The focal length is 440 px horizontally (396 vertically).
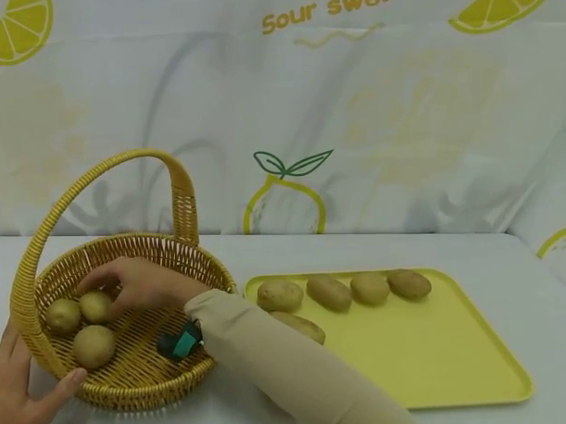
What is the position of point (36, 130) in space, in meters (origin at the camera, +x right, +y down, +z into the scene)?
(-0.335, -0.126, 0.546)

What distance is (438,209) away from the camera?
0.75 metres

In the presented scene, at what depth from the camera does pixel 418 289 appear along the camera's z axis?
0.63 m

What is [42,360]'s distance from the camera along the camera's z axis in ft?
1.16

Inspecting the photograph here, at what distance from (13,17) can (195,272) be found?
0.40m

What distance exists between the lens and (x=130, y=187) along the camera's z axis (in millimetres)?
628

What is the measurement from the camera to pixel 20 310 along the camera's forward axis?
0.30 m

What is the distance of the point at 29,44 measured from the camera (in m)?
0.47

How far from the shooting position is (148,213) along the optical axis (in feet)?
2.18

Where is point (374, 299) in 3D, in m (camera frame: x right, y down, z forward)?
(0.115, 0.128, 0.612)

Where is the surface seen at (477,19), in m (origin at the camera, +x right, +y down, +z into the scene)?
(0.219, -0.250, 0.587)

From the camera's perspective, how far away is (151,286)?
445mm

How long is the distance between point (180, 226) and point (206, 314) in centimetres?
16.7

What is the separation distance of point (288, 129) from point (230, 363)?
0.36 meters

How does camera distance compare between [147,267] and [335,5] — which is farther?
[335,5]

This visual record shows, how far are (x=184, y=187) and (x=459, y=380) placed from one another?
0.39m

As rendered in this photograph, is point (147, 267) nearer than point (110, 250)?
Yes

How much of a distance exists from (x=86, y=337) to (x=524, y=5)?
2.137ft

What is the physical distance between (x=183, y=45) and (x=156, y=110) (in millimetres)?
99

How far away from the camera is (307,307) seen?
2.007 feet
